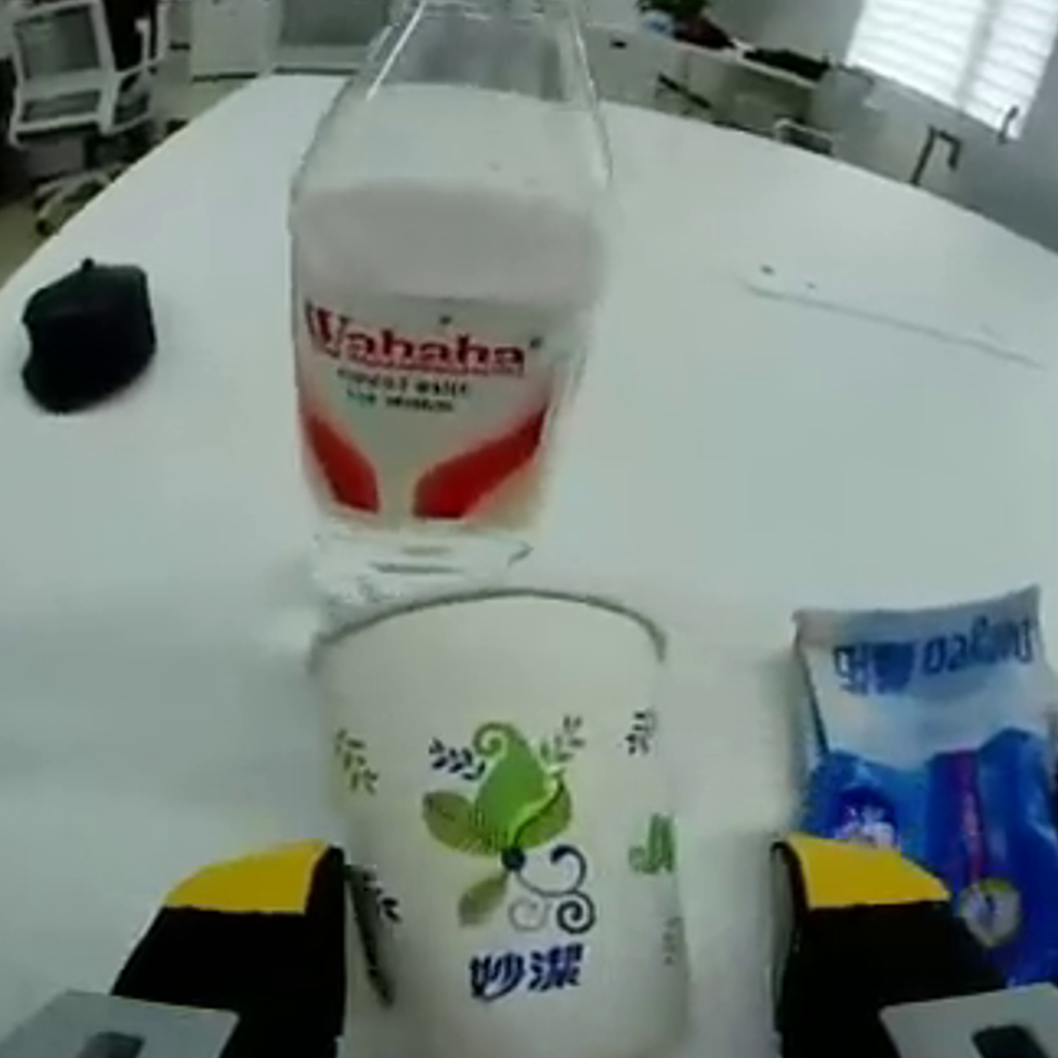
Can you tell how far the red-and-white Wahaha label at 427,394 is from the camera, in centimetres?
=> About 10.9 cm.
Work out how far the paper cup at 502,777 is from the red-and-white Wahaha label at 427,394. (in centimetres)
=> About 6.1 cm.
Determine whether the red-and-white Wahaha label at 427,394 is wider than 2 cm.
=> Yes.
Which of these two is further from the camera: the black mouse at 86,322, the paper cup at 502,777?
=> The black mouse.
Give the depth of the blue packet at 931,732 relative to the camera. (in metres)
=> About 0.182 m.
